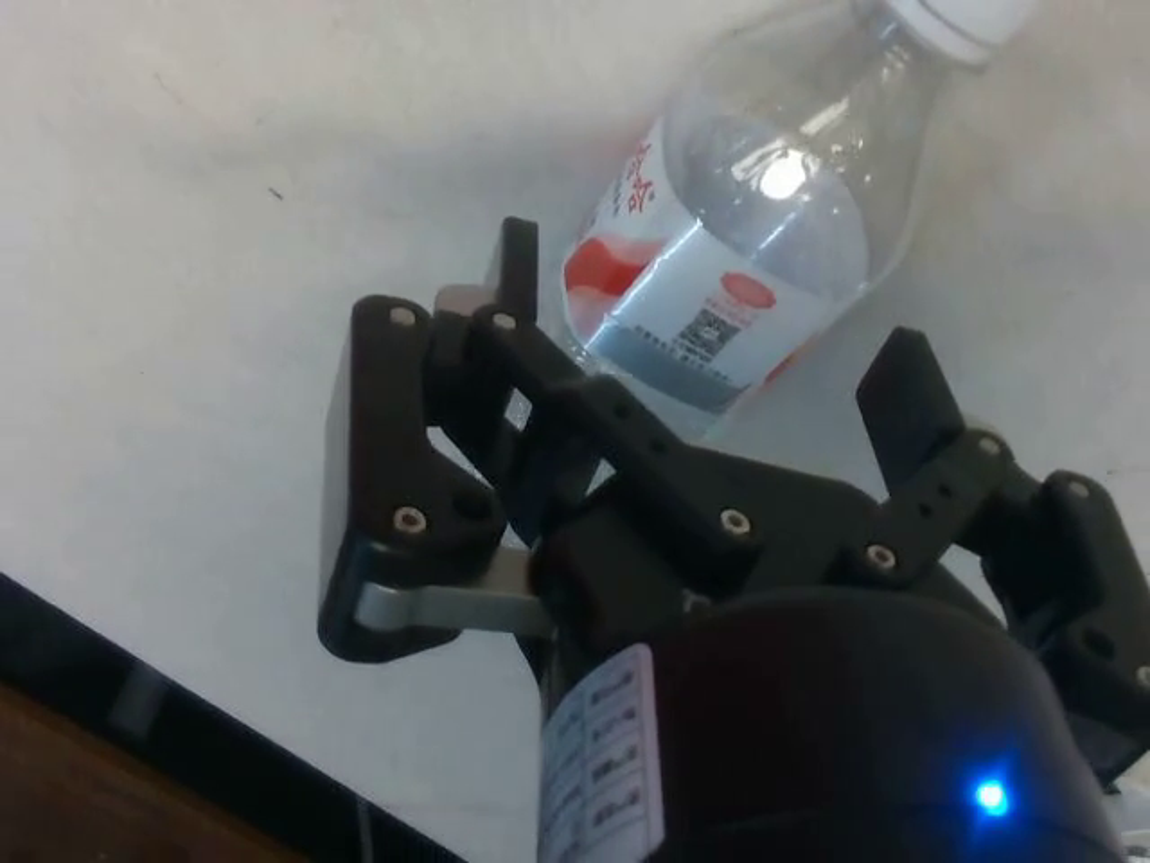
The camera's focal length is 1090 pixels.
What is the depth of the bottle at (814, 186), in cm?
26.4
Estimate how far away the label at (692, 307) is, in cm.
27.4
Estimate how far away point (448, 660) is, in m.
0.52
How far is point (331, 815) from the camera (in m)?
0.82
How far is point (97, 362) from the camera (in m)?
0.40
